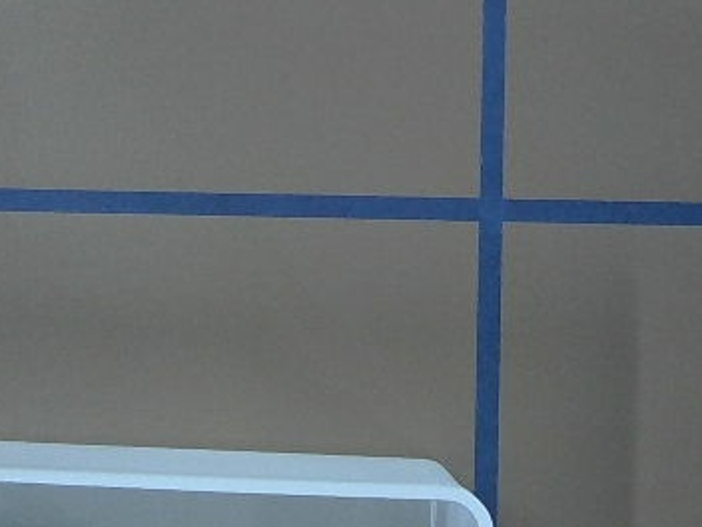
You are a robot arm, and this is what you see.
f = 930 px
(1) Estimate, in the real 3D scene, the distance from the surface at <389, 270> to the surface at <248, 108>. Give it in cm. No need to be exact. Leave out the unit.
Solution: 9
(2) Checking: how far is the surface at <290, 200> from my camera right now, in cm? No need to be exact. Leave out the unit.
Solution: 40
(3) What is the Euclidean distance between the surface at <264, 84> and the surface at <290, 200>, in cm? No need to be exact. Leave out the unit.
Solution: 5
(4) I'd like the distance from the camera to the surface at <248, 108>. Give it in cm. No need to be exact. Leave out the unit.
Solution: 40
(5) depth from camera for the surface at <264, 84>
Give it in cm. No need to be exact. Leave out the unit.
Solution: 40
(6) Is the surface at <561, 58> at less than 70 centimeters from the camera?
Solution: Yep.
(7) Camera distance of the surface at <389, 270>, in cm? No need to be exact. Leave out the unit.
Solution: 39
